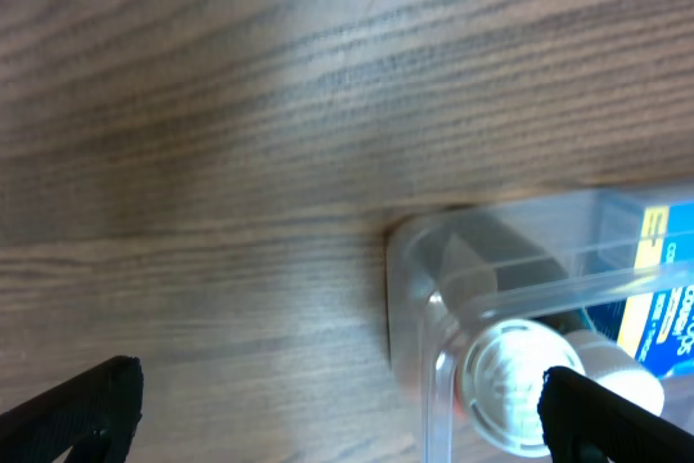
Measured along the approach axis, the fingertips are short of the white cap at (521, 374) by 0.5 inches.
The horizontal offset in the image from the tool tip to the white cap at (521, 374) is 1.9 inches to the right.
